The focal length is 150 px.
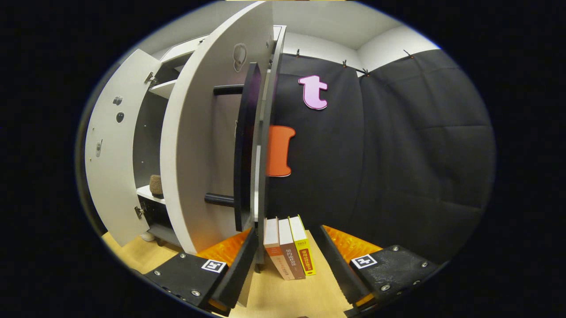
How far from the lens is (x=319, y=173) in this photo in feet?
2.344

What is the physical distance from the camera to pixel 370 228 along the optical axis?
0.706 meters

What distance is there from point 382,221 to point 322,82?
1012mm

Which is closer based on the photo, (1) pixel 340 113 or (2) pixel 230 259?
(2) pixel 230 259

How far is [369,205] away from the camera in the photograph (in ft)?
2.438

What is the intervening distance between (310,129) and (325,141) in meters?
0.105

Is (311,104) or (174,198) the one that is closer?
(174,198)

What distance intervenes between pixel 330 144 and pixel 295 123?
0.218 metres

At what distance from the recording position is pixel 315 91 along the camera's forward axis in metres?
0.668

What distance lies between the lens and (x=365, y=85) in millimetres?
737

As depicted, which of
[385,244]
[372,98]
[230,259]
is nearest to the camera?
[230,259]

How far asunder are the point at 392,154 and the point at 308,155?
1.662 feet

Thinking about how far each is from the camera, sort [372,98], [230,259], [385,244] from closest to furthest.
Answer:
[230,259] < [385,244] < [372,98]

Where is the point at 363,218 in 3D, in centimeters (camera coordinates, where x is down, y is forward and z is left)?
(42.1, 75.8, -52.9)

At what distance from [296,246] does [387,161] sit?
2.388 feet

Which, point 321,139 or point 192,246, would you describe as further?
point 321,139

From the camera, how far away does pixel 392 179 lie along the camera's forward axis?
0.629 meters

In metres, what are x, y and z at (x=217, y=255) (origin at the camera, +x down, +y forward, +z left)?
(0.079, 0.075, 0.050)

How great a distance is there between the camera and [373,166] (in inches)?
29.28

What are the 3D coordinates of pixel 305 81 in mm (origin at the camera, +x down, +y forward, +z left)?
(-508, 655, -122)

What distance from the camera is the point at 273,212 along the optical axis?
0.702 meters

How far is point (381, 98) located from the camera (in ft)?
2.182

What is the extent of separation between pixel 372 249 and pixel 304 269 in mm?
391
